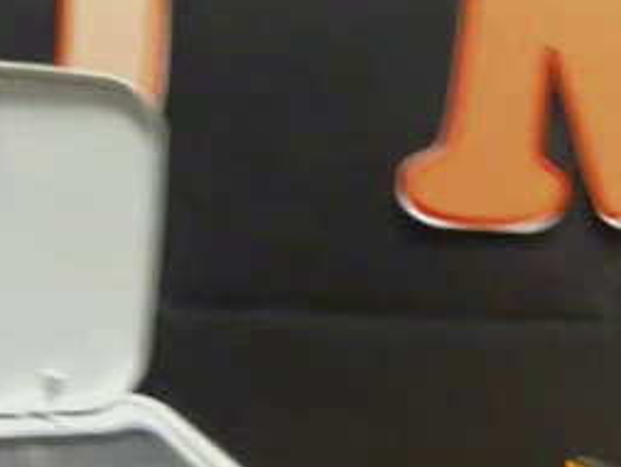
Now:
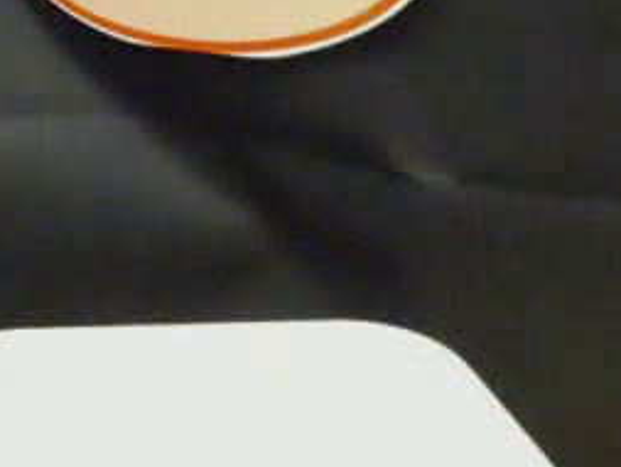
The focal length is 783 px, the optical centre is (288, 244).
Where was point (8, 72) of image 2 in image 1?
out of view
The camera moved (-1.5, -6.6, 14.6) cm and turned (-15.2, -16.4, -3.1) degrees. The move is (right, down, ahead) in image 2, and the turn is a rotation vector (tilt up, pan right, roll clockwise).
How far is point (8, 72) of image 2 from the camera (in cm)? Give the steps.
Match in image 1: out of view, so can't triangulate
Depth ≈ 47.3 cm
